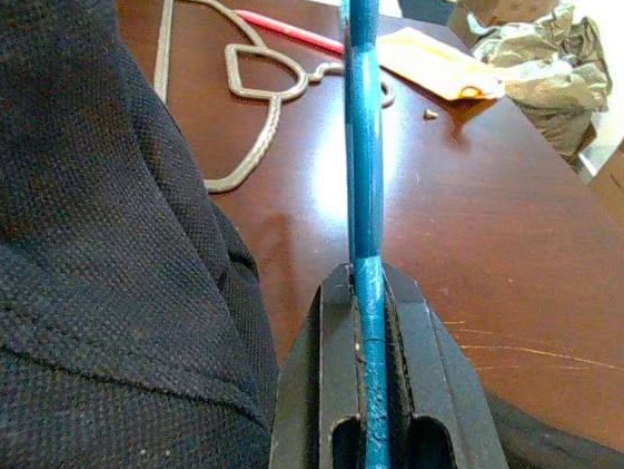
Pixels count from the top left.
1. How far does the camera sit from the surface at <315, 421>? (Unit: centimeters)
6.8 centimeters
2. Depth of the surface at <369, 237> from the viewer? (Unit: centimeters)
8.8 centimeters
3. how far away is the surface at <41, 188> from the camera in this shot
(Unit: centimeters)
7.9 centimeters
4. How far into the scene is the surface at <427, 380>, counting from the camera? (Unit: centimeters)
7.1 centimeters
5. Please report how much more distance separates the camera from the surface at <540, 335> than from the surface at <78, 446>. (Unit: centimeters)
16.7 centimeters
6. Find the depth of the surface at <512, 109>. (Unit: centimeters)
44.6 centimeters
